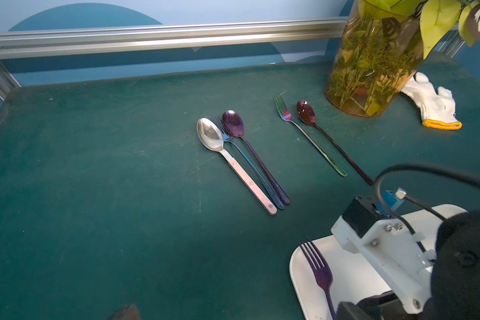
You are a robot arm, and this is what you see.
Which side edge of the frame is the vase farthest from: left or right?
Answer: left
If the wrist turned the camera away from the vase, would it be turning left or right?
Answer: left
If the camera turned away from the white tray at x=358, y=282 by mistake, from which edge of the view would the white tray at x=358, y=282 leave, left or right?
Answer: right
